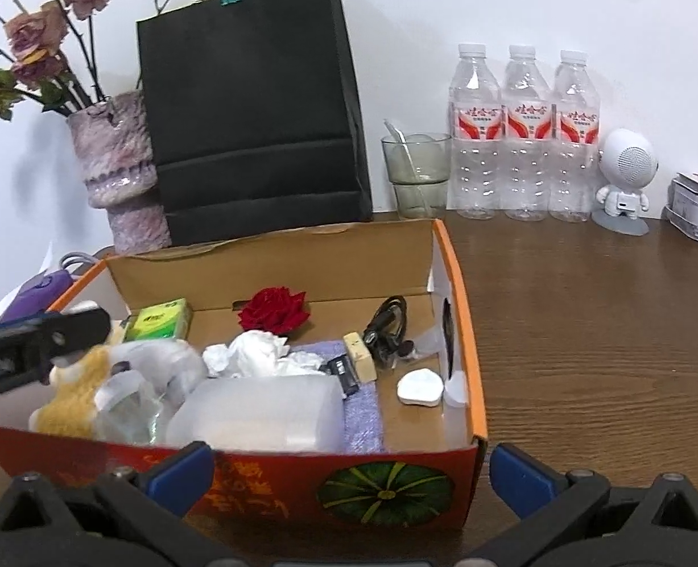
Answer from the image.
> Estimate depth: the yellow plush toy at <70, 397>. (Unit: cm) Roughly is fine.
Around 22 centimeters.
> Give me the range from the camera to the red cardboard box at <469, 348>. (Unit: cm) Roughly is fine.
Around 19 centimeters.
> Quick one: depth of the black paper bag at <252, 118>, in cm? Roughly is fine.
Around 45 centimeters.
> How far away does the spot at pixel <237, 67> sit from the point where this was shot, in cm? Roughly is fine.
Around 42 centimeters.
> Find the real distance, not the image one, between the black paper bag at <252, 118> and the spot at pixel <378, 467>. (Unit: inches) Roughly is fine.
Around 16 inches.
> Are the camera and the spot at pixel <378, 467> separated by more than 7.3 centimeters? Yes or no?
Yes.
